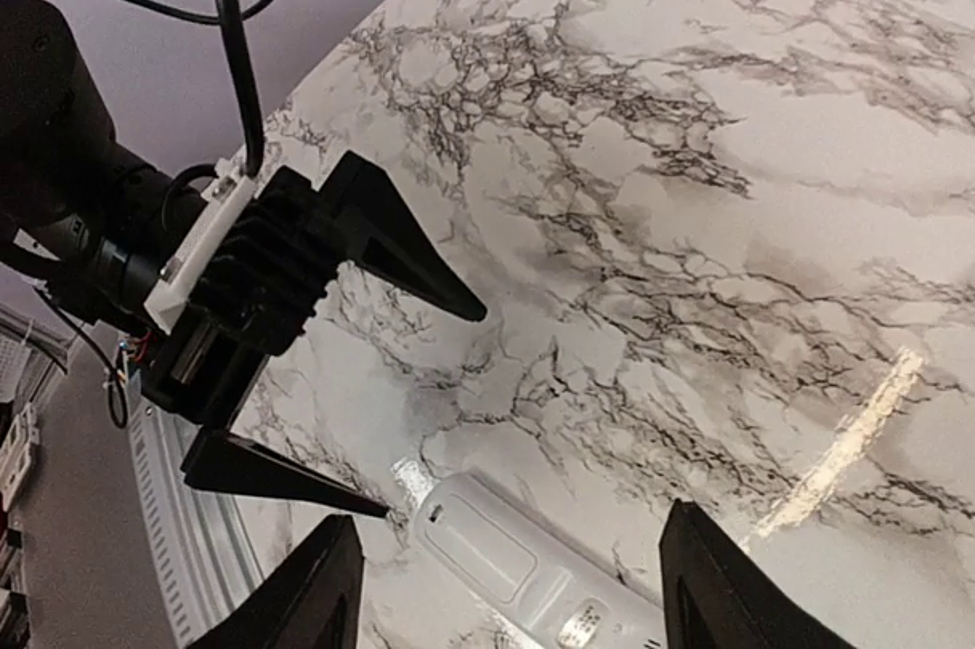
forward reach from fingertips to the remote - 7.9 cm
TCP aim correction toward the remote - 0.4 cm to the right; 13.3 cm down
